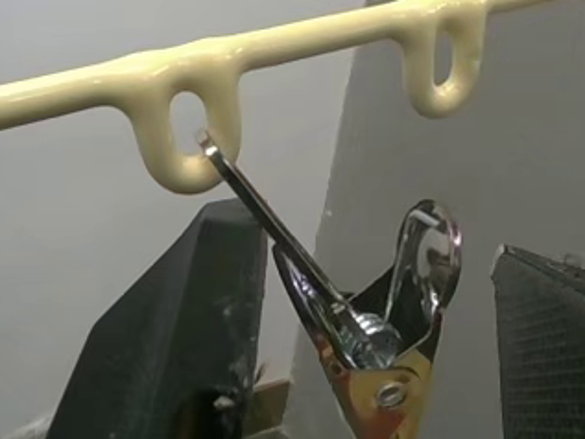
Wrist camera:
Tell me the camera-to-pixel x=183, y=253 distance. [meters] 0.085
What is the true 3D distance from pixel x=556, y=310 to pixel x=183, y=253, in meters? 0.044
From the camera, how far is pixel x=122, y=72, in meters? 0.093
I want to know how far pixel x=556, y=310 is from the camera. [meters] 0.084
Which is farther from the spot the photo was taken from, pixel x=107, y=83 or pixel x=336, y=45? pixel x=336, y=45
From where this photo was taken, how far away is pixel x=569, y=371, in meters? 0.078
